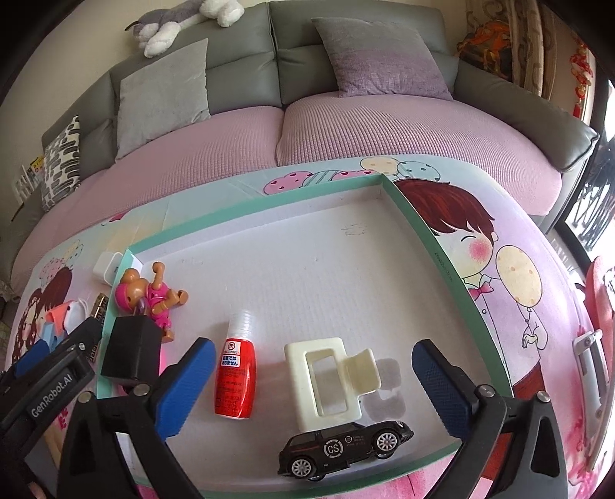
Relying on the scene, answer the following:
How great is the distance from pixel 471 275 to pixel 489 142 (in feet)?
1.42

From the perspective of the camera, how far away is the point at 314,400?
4.32 inches

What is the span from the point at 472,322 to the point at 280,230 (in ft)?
0.60

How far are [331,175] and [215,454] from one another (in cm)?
30.5

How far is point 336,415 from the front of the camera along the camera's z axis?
0.347 ft

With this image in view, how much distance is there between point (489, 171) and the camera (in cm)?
33.4

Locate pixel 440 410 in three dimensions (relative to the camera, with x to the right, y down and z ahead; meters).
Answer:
(0.052, 0.056, 0.072)

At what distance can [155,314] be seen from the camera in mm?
158

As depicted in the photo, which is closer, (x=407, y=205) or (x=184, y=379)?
(x=184, y=379)

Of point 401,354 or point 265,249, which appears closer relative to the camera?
point 401,354

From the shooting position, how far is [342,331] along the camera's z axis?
0.16 metres

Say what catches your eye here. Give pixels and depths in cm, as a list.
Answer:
- tray (441,261): 15.7 cm
- black toy car (346,449): 9.2 cm
- red glue bottle (235,376): 12.9 cm

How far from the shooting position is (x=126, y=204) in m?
0.36

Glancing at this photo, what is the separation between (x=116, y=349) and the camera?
0.12 metres

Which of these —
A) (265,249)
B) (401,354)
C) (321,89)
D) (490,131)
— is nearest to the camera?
(401,354)

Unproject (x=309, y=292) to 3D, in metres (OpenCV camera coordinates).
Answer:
(-0.002, 0.016, 0.181)

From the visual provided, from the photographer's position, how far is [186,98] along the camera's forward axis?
1.759ft

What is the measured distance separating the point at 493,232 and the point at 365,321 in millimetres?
169
